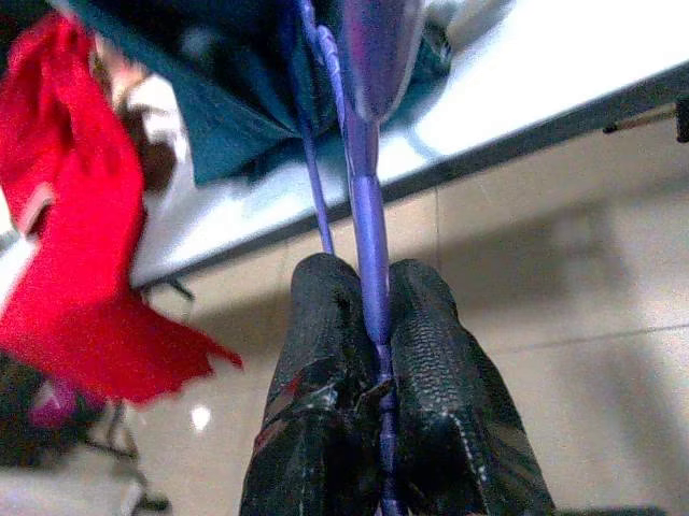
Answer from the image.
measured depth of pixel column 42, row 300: 33.6 cm.
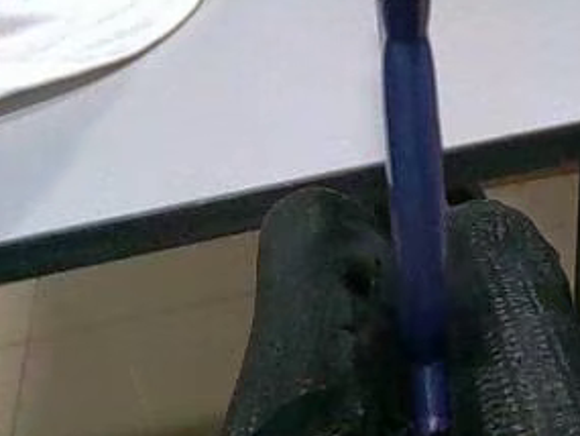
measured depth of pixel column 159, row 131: 30.2 cm.
